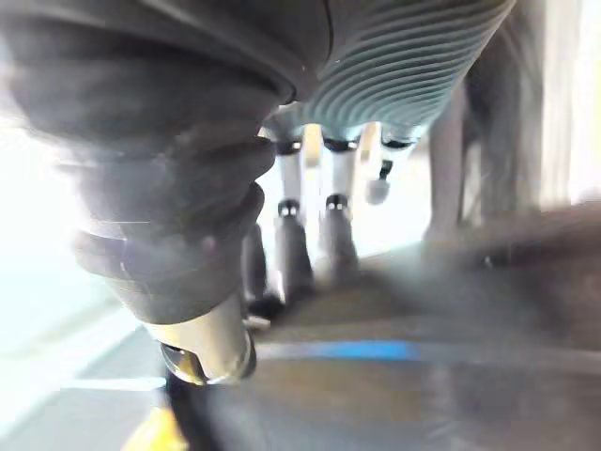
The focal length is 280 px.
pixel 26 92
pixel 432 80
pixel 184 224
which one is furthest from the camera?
pixel 432 80

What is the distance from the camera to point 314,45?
59 mm

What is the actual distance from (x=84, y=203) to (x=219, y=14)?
42 millimetres

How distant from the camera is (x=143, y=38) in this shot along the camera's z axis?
0.040 metres

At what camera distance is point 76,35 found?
0.035m

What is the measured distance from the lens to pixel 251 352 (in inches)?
4.34

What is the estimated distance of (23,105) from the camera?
40 millimetres

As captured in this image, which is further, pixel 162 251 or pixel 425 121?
pixel 425 121

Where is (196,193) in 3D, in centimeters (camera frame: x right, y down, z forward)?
(-2.1, -1.0, 6.1)

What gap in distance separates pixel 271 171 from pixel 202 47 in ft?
0.338

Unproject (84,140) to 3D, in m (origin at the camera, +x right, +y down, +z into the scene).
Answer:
(-0.032, -0.015, 0.044)

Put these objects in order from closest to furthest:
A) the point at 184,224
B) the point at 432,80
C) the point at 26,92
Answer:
the point at 26,92 → the point at 184,224 → the point at 432,80

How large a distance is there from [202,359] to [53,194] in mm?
67

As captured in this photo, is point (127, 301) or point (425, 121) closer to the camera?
point (127, 301)

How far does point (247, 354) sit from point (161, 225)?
66 millimetres

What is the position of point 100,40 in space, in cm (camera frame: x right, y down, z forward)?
(-2.5, -2.6, 3.7)

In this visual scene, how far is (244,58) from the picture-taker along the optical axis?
2.01 inches

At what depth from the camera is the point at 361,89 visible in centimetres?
9.2

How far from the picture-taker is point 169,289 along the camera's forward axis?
7.7 cm

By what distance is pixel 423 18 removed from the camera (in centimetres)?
6.7

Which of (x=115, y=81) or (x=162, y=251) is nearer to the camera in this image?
(x=115, y=81)
